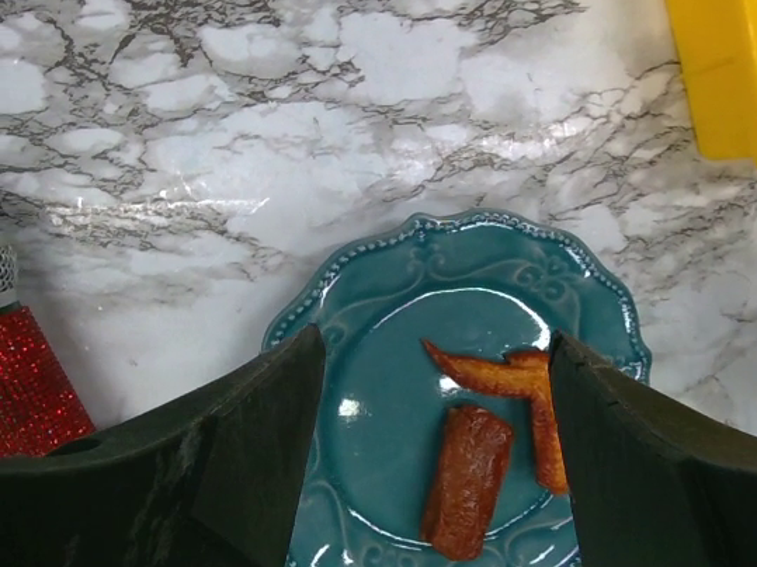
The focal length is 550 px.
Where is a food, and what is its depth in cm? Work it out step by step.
Location: (475, 452)
Endpoints: (449, 559), (484, 410)
Span in the image = sqrt((484 - 449)**2 + (559 - 410)**2) = 153 px
Physical span ~ 7.2 cm
Distance from the camera = focal length * physical span / span in the image = 550 * 7.2 / 153 = 25.9 cm
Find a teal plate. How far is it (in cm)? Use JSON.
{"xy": [479, 282], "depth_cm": 26.8}
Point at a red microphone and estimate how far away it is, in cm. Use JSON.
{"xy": [42, 410], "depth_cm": 19.8}
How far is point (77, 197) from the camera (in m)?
0.222
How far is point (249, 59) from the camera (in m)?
0.237
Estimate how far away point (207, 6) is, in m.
0.230
